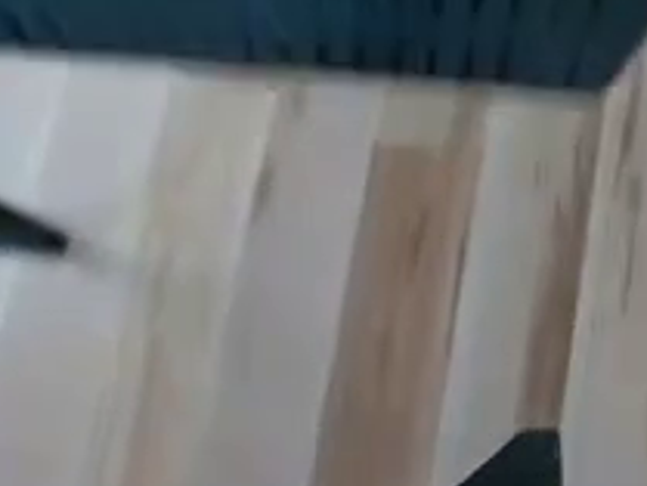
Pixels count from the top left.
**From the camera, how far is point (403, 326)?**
I'd say 0.384 meters.

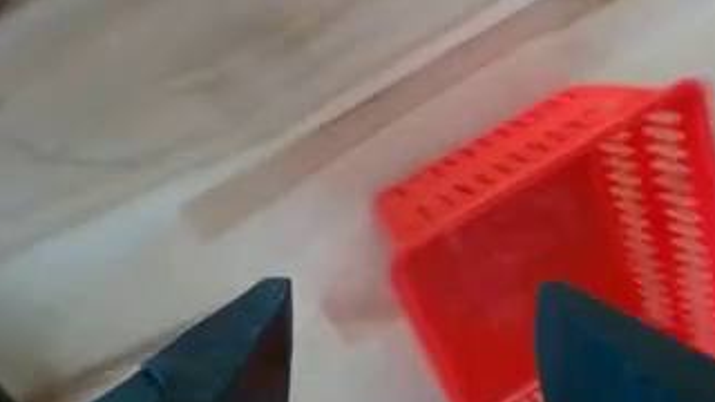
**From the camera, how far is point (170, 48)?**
I'd say 0.218 meters.

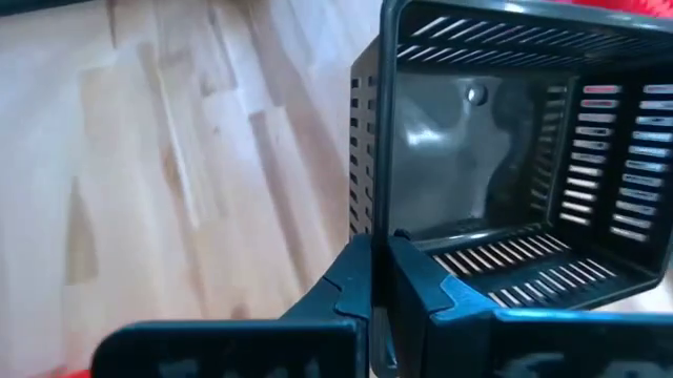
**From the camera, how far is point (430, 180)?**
I'd say 0.203 meters.

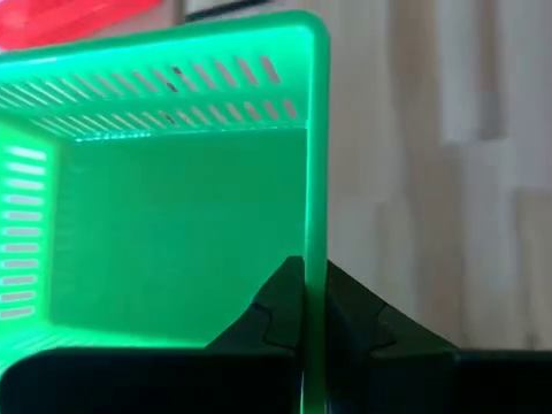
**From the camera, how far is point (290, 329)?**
I'd say 0.064 meters.

